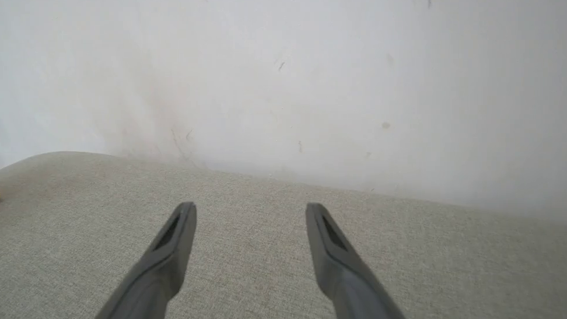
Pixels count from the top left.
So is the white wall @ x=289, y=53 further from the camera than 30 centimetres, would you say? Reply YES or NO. YES
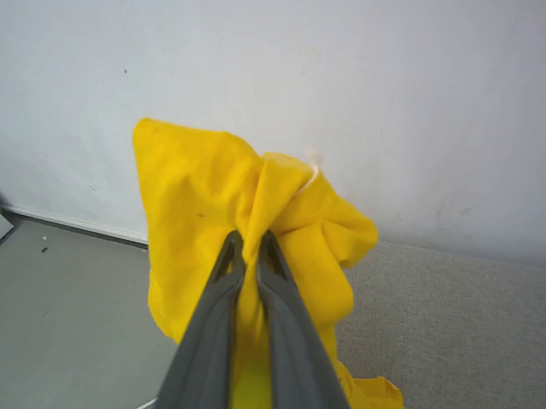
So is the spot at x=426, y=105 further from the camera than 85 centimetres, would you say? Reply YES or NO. NO
